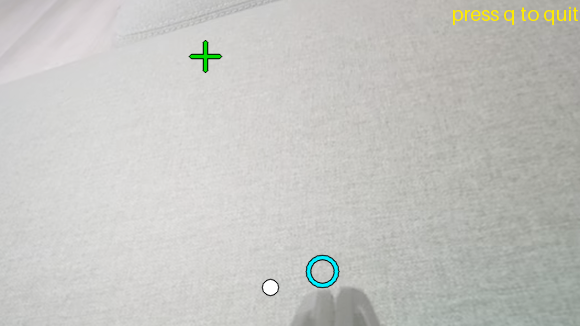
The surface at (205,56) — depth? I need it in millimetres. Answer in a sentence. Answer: The surface at (205,56) sits 312mm from the camera.
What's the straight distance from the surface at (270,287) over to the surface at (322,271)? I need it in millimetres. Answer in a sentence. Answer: The 3D distance between the surface at (270,287) and the surface at (322,271) comes to 16mm.
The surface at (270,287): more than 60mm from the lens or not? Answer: Yes.
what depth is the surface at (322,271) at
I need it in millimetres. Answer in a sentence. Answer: Along the camera's viewing axis, the surface at (322,271) is 156mm out.
